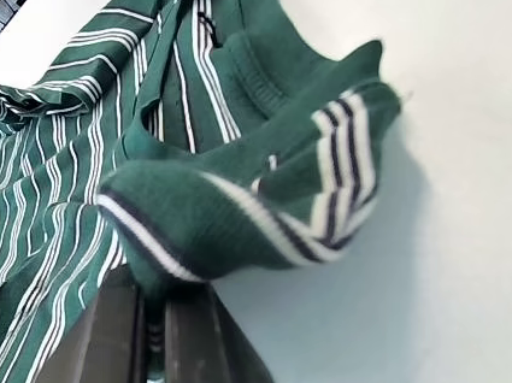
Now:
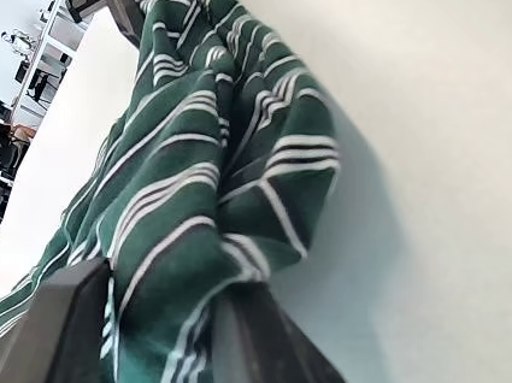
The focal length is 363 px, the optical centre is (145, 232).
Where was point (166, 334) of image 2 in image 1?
moved
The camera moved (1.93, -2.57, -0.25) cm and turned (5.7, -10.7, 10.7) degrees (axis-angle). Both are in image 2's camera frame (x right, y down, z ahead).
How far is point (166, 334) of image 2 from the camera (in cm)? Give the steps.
Same point in image 1: it moved, so can't triangulate
Depth by eye ≈ 8.2 cm
